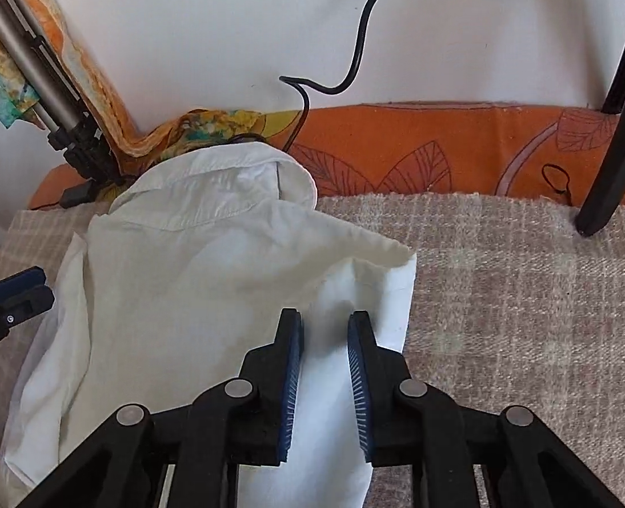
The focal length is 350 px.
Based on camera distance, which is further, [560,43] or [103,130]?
[103,130]

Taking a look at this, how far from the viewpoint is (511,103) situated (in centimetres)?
18.0

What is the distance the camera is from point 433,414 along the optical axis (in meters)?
0.070

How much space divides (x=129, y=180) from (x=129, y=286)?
0.415 feet

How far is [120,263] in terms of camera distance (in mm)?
197

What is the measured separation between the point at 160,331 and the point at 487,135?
0.205 m

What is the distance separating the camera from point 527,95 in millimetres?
171

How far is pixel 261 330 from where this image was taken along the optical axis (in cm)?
14.2

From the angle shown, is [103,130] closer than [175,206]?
No

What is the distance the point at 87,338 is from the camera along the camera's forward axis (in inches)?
7.46

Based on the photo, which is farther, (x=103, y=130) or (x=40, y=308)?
(x=103, y=130)

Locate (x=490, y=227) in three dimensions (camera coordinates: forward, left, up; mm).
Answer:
(143, -79, 11)

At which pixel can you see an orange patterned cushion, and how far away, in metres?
[432, 138], 0.185 metres

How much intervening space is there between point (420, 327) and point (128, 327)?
152mm

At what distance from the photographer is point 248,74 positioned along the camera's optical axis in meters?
0.220

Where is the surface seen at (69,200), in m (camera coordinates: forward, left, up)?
(0.306, 0.256, 0.051)

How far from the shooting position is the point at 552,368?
0.105 meters

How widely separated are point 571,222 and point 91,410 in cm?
27.1
